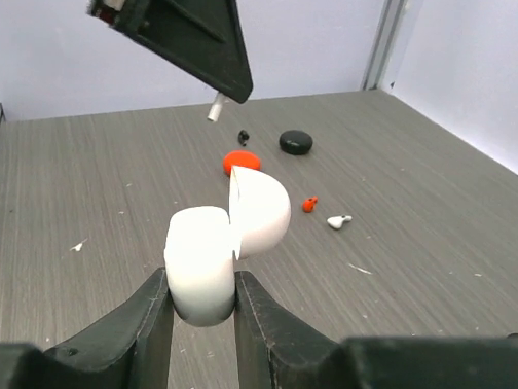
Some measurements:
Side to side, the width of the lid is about 19 millimetres.
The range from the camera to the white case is 117 millimetres.
